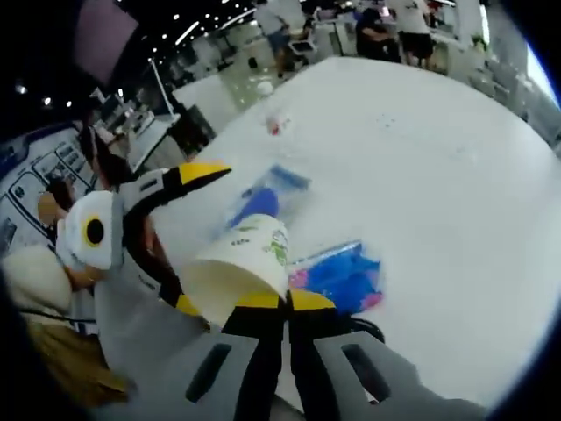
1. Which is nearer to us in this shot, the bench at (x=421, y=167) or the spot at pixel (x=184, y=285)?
spot at pixel (x=184, y=285)
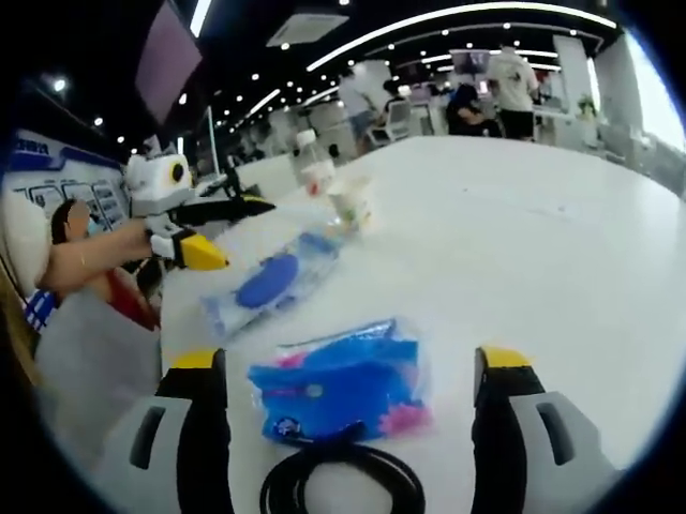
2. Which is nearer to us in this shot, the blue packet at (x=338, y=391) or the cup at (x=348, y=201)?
blue packet
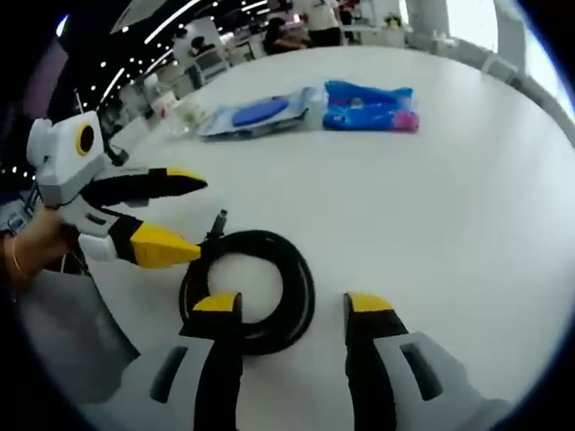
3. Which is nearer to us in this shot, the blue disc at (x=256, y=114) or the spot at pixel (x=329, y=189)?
spot at pixel (x=329, y=189)
